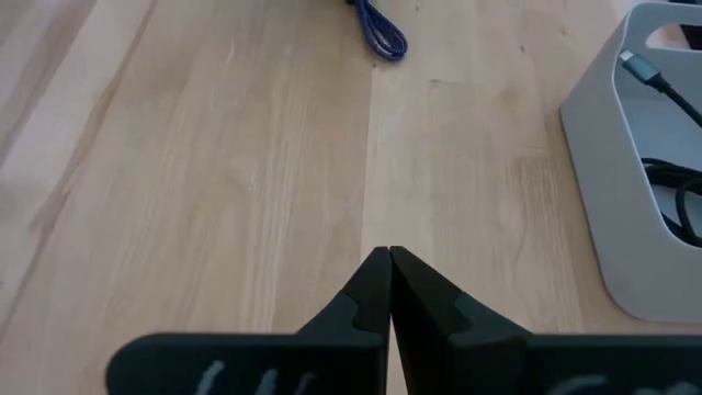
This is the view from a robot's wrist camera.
**Question:** Tell me if the grey tray at column 614, row 165 is beyond 0.12 m from the camera.
**Answer:** Yep.

**Question:** At what distance from the camera does the point at column 505, row 135 appear?
**Answer:** 0.272 m.

**Question:** Quick one: depth of the point at column 633, row 271?
**Answer:** 0.202 m.

**Question:** the depth at the point at column 340, row 278?
**Answer:** 0.216 m.

**Question:** Depth estimate for the point at column 332, row 288, please.
**Answer:** 0.213 m.

